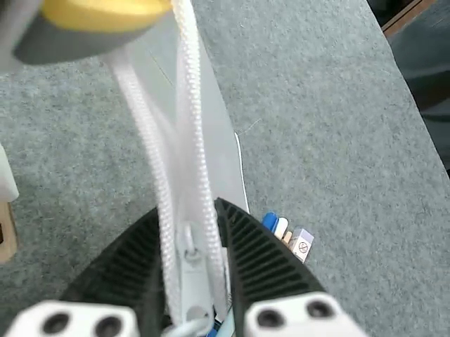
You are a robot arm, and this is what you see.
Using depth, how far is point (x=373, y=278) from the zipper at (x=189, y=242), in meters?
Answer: Around 0.282 m, point to point.
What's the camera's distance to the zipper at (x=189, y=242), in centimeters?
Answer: The zipper at (x=189, y=242) sits about 11.2 cm away.
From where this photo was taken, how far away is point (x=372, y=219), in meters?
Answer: 0.348 m.
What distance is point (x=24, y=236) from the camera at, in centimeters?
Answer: 23.1 cm.
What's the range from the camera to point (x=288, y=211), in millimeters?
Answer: Looks like 315 mm.
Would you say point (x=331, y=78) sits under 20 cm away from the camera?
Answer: no
